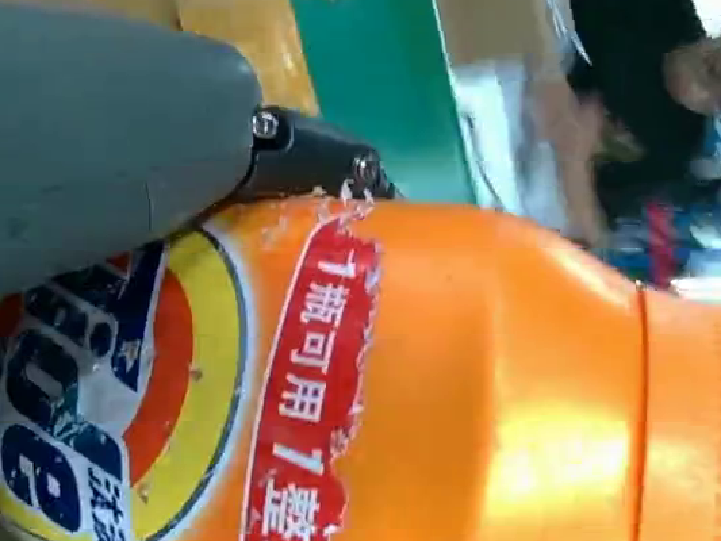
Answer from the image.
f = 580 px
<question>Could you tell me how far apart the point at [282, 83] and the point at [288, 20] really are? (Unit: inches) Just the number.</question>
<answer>2.0</answer>
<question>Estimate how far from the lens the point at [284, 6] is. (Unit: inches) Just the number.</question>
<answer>17.7</answer>
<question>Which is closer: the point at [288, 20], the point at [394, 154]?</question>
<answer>point at [288, 20]</answer>
